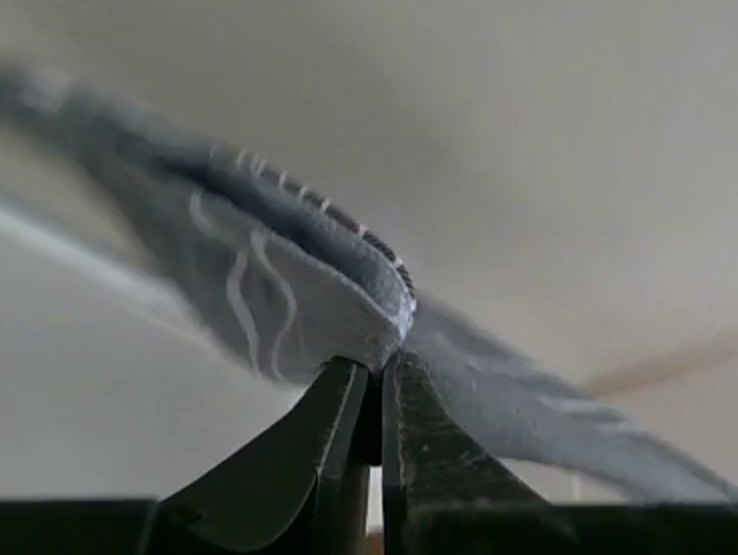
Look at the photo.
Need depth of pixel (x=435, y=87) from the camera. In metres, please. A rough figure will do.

0.52 m

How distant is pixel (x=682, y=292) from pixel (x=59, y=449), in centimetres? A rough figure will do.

61 cm

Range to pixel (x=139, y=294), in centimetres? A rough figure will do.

67 cm

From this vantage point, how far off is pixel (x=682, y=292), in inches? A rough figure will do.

32 in

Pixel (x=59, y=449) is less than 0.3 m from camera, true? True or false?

false

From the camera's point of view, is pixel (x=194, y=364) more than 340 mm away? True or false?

true

